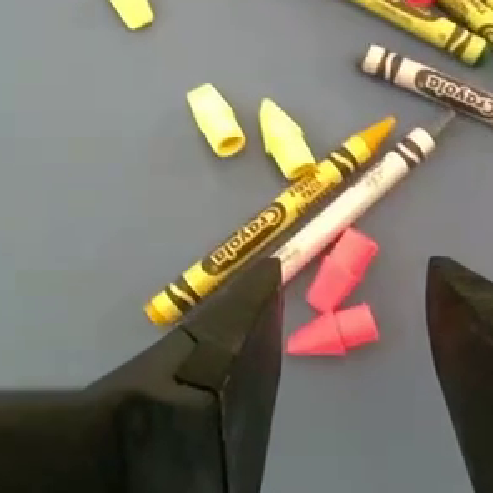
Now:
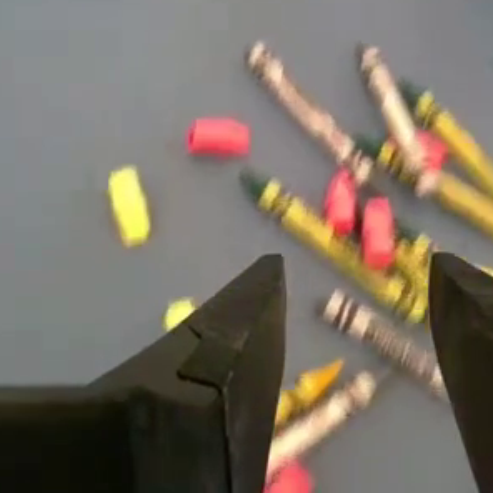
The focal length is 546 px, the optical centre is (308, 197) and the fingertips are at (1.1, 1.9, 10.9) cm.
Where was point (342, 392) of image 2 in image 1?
[394, 154]
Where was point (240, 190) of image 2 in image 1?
out of view
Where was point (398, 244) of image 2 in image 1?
out of view
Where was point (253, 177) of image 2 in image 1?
out of view
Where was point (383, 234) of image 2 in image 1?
out of view
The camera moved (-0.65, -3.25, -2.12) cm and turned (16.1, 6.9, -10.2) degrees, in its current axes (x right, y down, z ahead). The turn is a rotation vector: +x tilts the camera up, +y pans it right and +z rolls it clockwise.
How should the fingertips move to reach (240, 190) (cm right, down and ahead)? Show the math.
Same point in image 1: out of view, so can't triangulate
Estimated depth: about 21.8 cm
Right of the camera = (x - centre x) * depth / focal length = (240 - 308) * 21.8 / 546 = -2.7 cm
Down from the camera = (y - centre y) * depth / focal length = (190 - 197) * 21.8 / 546 = -0.3 cm
From the fingertips = (right, down, depth) - fingertips = (-2.7, -0.3, 21.8) - (1.1, 1.9, 10.9) = (-3.8, -2.2, 10.9) cm
Between the fingers? no
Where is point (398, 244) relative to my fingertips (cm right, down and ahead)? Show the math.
Same point in image 1: out of view, so can't triangulate
Estimated depth: about 21.6 cm
Right of the camera = (x - centre x) * depth / focal length = (398 - 308) * 21.6 / 546 = 3.6 cm
Down from the camera = (y - centre y) * depth / focal length = (244 - 197) * 21.6 / 546 = 1.9 cm
From the fingertips = (right, down, depth) - fingertips = (3.6, 1.9, 21.6) - (1.1, 1.9, 10.9) = (2.5, 0.0, 10.7) cm
Between the fingers? no
